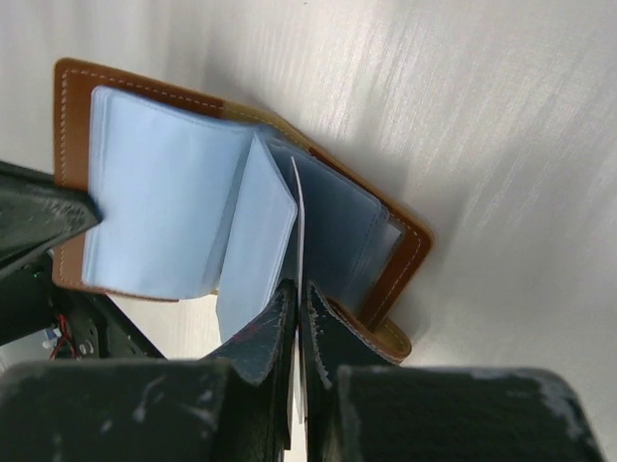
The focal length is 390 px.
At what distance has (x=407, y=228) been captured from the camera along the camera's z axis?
0.436 ft

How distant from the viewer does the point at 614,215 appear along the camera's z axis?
9.7cm

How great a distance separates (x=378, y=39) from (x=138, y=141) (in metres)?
0.093

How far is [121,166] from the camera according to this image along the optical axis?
0.152 meters

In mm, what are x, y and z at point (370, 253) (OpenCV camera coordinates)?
(23, 8, 143)

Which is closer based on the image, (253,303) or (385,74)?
(385,74)

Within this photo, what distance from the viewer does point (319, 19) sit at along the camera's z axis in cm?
13.5

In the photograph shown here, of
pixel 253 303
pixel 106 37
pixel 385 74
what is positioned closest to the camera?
pixel 385 74

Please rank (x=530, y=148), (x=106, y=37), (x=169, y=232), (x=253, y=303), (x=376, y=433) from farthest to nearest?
(x=106, y=37), (x=169, y=232), (x=253, y=303), (x=530, y=148), (x=376, y=433)

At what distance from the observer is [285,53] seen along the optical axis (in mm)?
148

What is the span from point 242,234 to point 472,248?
0.294ft

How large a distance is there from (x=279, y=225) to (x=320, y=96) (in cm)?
5.2

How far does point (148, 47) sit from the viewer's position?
19.8 centimetres

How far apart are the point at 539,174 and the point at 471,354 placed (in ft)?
0.210

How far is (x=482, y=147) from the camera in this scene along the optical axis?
0.113 meters

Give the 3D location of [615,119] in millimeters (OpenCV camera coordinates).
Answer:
(74, -27, 93)

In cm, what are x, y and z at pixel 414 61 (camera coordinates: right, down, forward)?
(3.2, -5.2, 11.8)

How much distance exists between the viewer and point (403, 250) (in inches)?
5.36

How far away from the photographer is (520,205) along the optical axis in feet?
0.362

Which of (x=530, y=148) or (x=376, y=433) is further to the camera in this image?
(x=530, y=148)

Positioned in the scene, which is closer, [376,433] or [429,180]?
[376,433]

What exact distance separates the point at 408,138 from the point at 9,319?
15.16 inches

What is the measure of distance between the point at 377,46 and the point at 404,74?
1.3 centimetres
